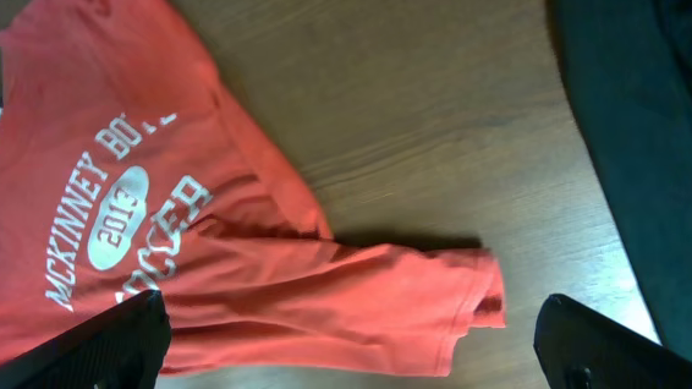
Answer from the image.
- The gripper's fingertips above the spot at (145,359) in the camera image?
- Yes.
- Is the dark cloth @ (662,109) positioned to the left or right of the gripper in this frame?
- Right.
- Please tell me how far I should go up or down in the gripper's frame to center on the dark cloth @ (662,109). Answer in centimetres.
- 3 cm down.
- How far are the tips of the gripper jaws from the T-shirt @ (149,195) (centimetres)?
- About 41 cm.
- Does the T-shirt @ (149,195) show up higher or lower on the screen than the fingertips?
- Higher.
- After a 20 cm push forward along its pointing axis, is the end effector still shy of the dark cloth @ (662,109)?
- Yes.
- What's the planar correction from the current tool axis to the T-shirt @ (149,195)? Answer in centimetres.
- 23 cm left; 14 cm down.
